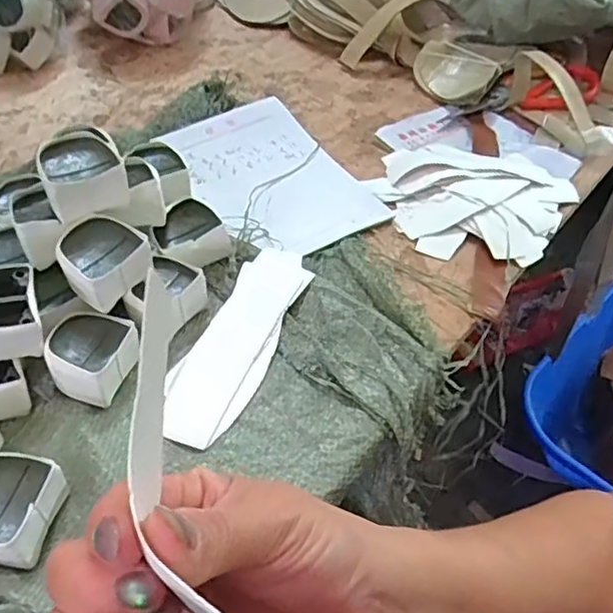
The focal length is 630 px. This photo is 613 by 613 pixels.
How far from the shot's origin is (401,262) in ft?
1.553

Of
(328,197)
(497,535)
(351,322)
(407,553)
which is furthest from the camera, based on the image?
(328,197)

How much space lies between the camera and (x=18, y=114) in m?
0.585

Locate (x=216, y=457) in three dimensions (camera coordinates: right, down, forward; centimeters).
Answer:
(-5.1, 8.6, 35.8)

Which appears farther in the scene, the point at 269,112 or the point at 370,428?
the point at 269,112

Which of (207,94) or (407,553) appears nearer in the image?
(407,553)

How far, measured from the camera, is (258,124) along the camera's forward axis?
0.562 meters

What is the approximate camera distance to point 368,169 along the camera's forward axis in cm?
55.2

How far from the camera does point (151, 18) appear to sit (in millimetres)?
651

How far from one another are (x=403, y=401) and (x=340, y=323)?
66mm

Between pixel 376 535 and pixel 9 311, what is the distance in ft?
0.769

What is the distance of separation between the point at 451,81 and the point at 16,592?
568 mm

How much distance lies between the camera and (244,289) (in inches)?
17.09

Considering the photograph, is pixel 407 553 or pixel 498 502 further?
pixel 498 502

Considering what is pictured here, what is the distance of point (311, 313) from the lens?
0.423 m

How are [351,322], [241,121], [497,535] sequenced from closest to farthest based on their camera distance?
[497,535]
[351,322]
[241,121]

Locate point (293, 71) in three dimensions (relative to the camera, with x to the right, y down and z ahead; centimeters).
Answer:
(-1.3, -24.4, 66.0)

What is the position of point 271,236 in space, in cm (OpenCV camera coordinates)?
(-2.5, -5.1, 46.6)

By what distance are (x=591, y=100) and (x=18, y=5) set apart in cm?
55.8

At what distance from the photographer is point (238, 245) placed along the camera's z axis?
17.93 inches

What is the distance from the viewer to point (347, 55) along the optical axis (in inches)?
26.54

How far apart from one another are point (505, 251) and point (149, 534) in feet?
1.240

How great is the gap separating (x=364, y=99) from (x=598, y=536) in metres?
0.450
